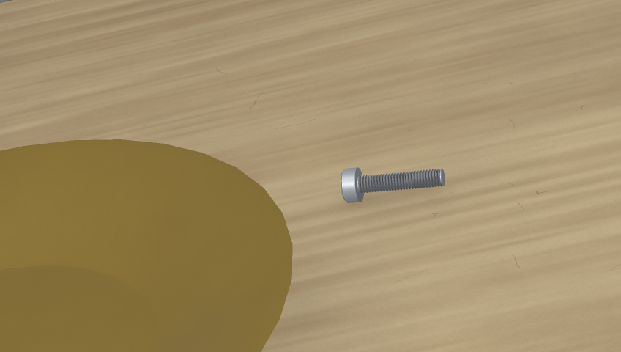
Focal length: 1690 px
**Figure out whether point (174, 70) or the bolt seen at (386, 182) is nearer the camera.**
The closer one is the bolt seen at (386, 182).

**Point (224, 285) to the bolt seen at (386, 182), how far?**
Roughly 63 mm.

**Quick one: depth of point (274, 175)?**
487 mm or so.

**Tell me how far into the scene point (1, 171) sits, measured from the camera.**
The camera is 487 mm from point (1, 171).

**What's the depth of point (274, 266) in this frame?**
Somewhere near 408 mm.

